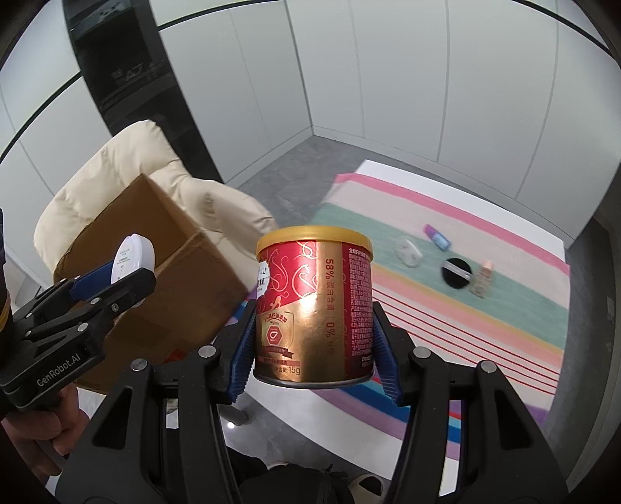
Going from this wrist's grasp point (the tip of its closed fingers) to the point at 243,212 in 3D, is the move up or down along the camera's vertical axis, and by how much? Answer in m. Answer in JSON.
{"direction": "up", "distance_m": 0.095}

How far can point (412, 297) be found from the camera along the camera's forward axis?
33.2 cm

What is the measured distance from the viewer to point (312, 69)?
1.159 metres

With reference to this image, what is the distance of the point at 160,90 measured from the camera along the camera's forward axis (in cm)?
72.4

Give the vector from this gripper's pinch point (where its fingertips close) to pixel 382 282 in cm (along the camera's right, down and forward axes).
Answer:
(10.9, 2.3, 22.8)

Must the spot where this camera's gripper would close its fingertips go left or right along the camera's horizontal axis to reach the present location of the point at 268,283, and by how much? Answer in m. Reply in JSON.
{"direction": "left", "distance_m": 0.018}

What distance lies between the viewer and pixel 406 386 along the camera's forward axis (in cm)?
6.3

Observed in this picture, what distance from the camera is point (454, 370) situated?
6.7 cm

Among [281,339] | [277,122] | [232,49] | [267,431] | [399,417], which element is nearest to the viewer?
[281,339]

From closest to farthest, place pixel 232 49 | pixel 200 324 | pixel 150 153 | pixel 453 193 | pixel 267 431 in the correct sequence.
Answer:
1. pixel 200 324
2. pixel 453 193
3. pixel 150 153
4. pixel 267 431
5. pixel 232 49

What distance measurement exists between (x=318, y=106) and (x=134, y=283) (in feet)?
5.094

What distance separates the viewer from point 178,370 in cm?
6.8

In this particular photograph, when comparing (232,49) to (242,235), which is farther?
(232,49)

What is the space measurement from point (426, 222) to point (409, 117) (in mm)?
892

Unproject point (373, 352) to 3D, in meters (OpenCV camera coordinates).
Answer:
(0.027, 0.047, 0.094)

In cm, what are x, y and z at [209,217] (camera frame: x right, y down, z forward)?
(-23.3, -6.1, 50.8)

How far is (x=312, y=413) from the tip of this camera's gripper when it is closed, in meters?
0.226

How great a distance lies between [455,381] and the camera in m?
0.061

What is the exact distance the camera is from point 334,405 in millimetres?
259

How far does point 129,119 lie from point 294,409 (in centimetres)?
114.9

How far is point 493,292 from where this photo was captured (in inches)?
11.91

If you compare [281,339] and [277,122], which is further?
[277,122]

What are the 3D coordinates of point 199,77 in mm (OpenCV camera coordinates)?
(-524, -779, 824)

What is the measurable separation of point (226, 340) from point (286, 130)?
1.537 metres

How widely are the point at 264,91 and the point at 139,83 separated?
70.6 centimetres

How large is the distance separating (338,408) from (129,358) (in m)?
0.282
